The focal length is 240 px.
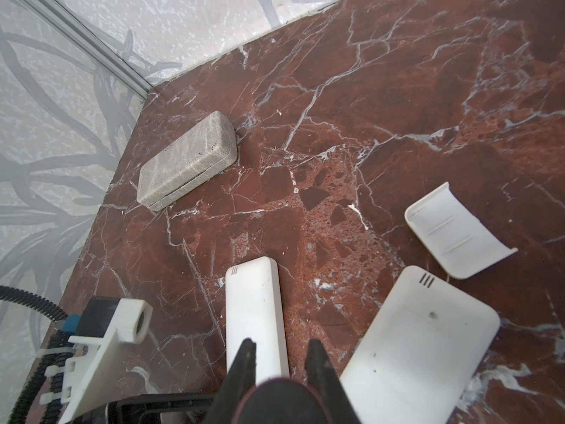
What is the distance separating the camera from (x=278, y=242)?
0.236 m

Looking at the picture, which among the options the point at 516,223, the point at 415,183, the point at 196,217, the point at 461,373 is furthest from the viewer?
the point at 196,217

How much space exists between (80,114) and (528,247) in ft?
2.376

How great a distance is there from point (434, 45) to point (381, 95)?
0.061 metres

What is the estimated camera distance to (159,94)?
519mm

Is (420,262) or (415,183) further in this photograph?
(415,183)

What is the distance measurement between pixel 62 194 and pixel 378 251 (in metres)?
0.613

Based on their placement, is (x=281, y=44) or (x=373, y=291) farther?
(x=281, y=44)

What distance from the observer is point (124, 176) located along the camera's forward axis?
46.5 centimetres

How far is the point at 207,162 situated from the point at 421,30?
264mm

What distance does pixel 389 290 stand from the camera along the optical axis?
17.5 centimetres

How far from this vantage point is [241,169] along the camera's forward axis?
0.989ft

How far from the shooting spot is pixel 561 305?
134 millimetres

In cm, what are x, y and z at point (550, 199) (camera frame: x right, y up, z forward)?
(16.5, 0.7, 15.0)

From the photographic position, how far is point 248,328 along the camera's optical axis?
0.669 feet

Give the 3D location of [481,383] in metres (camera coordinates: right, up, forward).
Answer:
(0.114, -0.092, 0.138)

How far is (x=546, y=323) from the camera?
13.4 centimetres
